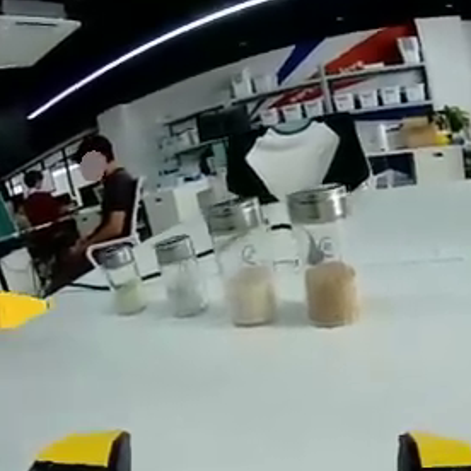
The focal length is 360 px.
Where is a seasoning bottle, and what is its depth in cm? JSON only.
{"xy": [319, 209], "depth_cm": 30.0}
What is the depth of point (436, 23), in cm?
371.4
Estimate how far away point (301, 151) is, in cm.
116.1
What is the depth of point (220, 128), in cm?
375.5
